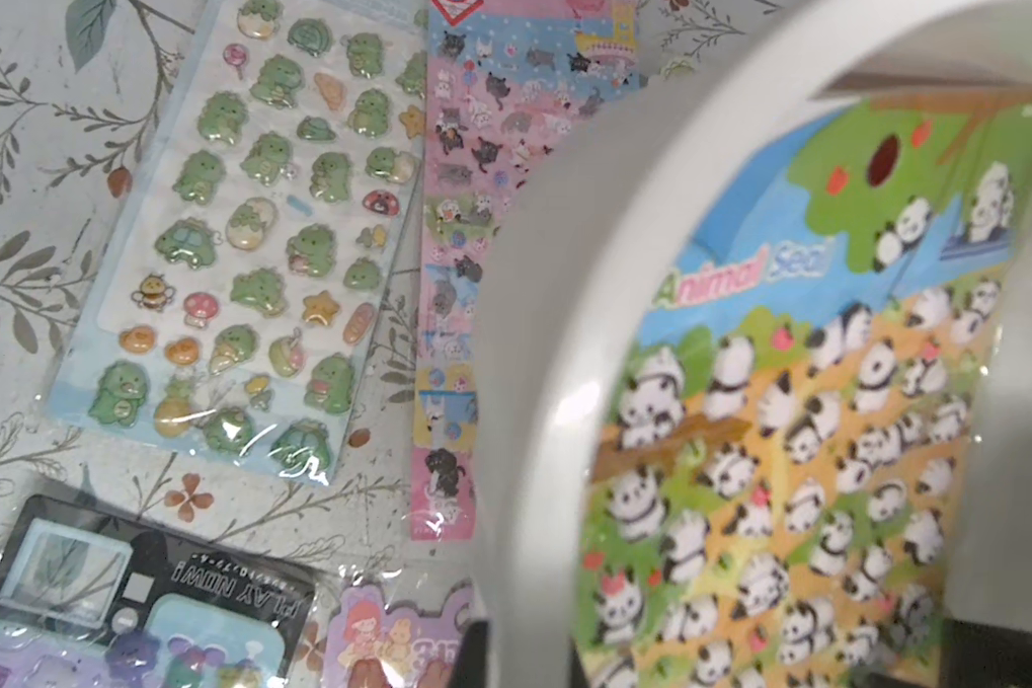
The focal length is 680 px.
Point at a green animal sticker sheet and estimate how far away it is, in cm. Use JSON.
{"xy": [213, 361], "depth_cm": 23.6}
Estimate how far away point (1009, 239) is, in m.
0.127
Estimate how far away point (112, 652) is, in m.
0.212
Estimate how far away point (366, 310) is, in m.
0.253
